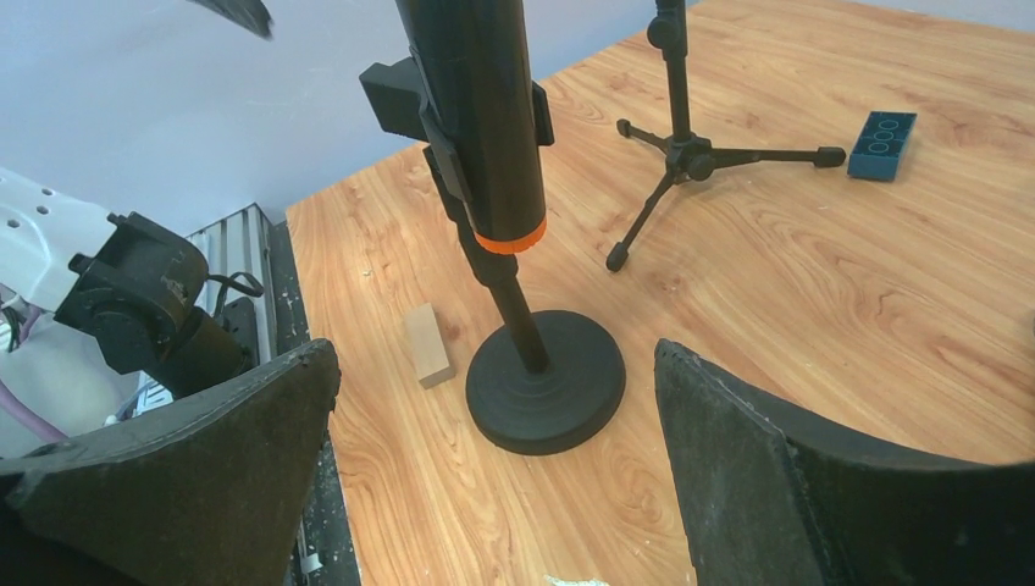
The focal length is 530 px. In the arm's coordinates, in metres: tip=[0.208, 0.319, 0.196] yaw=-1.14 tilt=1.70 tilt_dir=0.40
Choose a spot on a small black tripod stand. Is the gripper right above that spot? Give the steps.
Small black tripod stand: at (695, 158)
Spot straight below the gripper: (601, 576)
Error right in the image ≈ 0.120 m
Error up in the image ≈ 0.292 m
Image right, in the arm's axes = (cos(yaw), sin(yaw)) = (cos(-1.14), sin(-1.14)) = (0.418, -0.909)
Image up, in the arm's axes = (-sin(yaw), cos(yaw)) = (0.909, 0.418)
Move = error right · image right + error up · image up = 0.120 · (0.418, -0.909) + 0.292 · (0.909, 0.418) = (0.316, 0.013) m
New position = tip + move = (0.208, 0.319) + (0.316, 0.013) = (0.524, 0.332) m
Distance to move = √(0.316² + 0.013²) = 0.316 m
Lined up (within 0.02 m)? 0.316 ≥ 0.02, so no
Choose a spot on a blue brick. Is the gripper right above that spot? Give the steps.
Blue brick: at (874, 158)
Spot straight below the gripper: (601, 576)
Error right in the image ≈ 0.244 m
Error up in the image ≈ 0.260 m
Image right, in the arm's axes = (cos(yaw), sin(yaw)) = (cos(-1.14), sin(-1.14)) = (0.418, -0.909)
Image up, in the arm's axes = (-sin(yaw), cos(yaw)) = (0.909, 0.418)
Move = error right · image right + error up · image up = 0.244 · (0.418, -0.909) + 0.260 · (0.909, 0.418) = (0.338, -0.113) m
New position = tip + move = (0.208, 0.319) + (0.338, -0.113) = (0.546, 0.206) m
Distance to move = √(0.338² + (-0.113)²) = 0.356 m
Lined up (within 0.02 m)? 0.356 ≥ 0.02, so no
